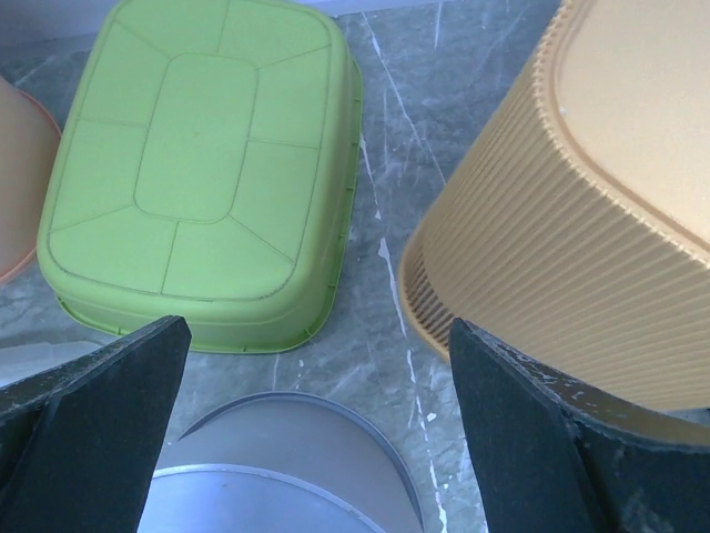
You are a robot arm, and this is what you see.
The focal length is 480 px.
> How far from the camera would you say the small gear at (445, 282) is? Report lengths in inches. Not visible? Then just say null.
null
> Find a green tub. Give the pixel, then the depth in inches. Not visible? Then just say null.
(200, 166), 16.0 inches
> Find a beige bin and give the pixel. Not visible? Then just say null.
(666, 166)
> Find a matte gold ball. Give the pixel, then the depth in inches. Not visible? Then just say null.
null
